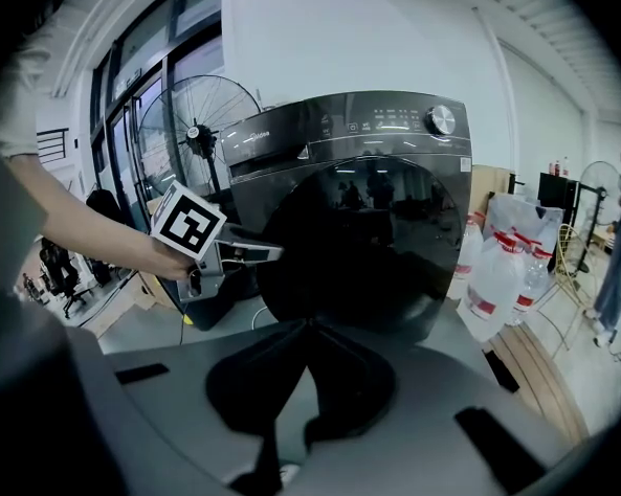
- camera distance: the surface at (278, 128) less than the surface at (168, 202)? (Y/N)
- N
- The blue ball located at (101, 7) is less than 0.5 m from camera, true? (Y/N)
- I don't see a blue ball.
- Which would the camera see as farther away: the surface at (175, 170) or the surface at (163, 250)?
- the surface at (175, 170)
